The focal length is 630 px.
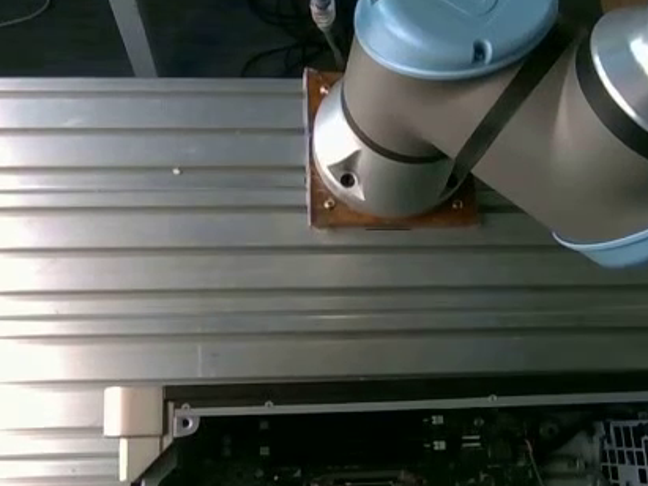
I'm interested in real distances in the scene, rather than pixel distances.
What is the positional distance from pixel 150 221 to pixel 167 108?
0.118 m

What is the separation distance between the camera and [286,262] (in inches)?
22.72

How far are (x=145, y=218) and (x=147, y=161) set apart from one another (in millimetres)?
57

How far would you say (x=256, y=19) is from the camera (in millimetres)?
1657

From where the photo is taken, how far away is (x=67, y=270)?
21.89 inches

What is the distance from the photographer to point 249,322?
55.8 centimetres

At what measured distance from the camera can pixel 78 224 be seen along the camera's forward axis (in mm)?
569

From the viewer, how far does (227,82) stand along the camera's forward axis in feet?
2.056

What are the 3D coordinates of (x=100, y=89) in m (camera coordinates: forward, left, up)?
(0.613, 0.220, 0.151)

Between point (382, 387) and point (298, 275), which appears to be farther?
point (298, 275)

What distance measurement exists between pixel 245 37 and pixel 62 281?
1.223 metres

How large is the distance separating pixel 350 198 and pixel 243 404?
25.9 cm

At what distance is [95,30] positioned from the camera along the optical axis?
5.275 feet

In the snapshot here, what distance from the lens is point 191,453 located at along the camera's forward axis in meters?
0.495

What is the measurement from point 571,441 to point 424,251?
21.2cm

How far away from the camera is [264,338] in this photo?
55.5 cm

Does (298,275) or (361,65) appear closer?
(361,65)

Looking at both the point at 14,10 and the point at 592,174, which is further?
the point at 14,10

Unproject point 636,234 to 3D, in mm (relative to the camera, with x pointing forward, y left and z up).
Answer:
(391, -192, 5)

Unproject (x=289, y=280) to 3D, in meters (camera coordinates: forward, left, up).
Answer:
(0.573, 0.032, -0.035)

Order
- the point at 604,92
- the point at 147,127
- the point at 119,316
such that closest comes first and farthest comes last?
the point at 604,92
the point at 119,316
the point at 147,127

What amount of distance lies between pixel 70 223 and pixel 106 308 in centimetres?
8.9

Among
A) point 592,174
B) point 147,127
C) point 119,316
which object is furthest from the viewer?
point 147,127
